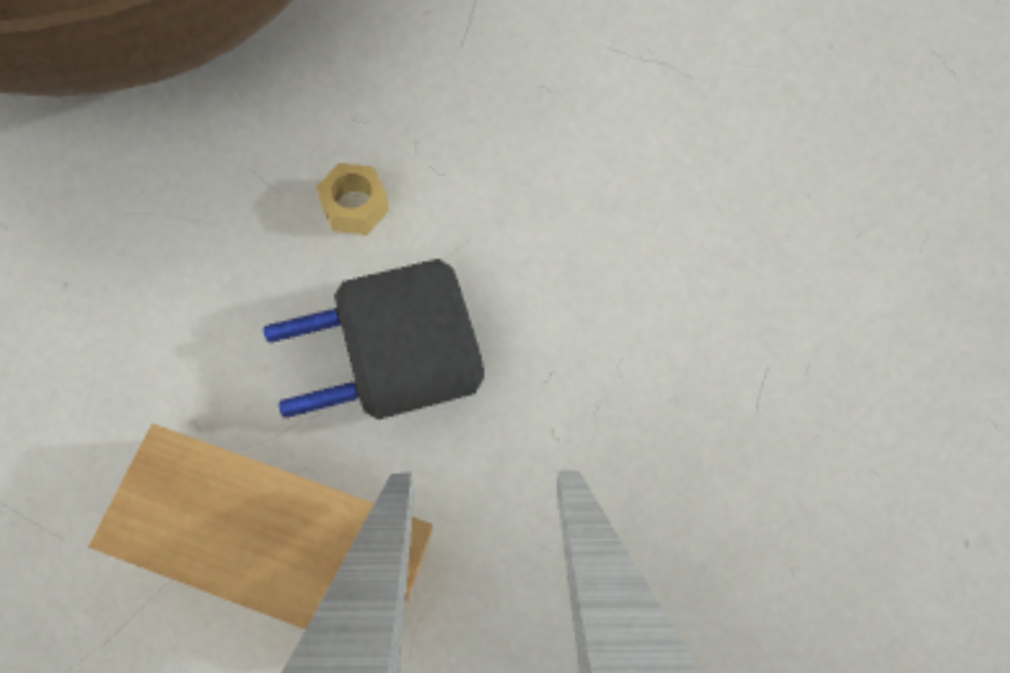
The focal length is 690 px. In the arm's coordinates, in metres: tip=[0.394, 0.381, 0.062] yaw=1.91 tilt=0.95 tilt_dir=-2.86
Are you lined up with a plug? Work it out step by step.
Plug: at (394, 342)
Where the gripper would land if lowered straight down: (476, 499)
Offset right in the image ≈ -0.019 m
Offset up in the image ≈ 0.032 m
Image right, in the arm's axes = (cos(yaw), sin(yaw)) = (cos(1.91), sin(1.91)) = (-0.333, 0.943)
Image up, in the arm's axes = (-sin(yaw), cos(yaw)) = (-0.943, -0.333)
Move = offset right · image right + offset up · image up = -0.019 · (-0.333, 0.943) + 0.032 · (-0.943, -0.333) = (-0.024, -0.029) m
Target = tip + move = (0.394, 0.381) + (-0.024, -0.029) = (0.370, 0.352) m
Distance to move = √((-0.024)² + (-0.029)²) = 0.038 m
Lined up (within 0.02 m)? 0.038 ≥ 0.02, so no
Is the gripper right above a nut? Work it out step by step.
Nut: at (345, 185)
Where the gripper would land if lowered straight down: (476, 499)
Offset right in the image ≈ -0.034 m
Offset up in the image ≈ 0.082 m
Image right, in the arm's axes = (cos(yaw), sin(yaw)) = (cos(1.91), sin(1.91)) = (-0.333, 0.943)
Image up, in the arm's axes = (-sin(yaw), cos(yaw)) = (-0.943, -0.333)
Move = offset right · image right + offset up · image up = -0.034 · (-0.333, 0.943) + 0.082 · (-0.943, -0.333) = (-0.066, -0.059) m
Target = tip + move = (0.394, 0.381) + (-0.066, -0.059) = (0.328, 0.322) m
Distance to move = √((-0.066)² + (-0.059)²) = 0.089 m
Lined up (within 0.02 m)? 0.089 ≥ 0.02, so no
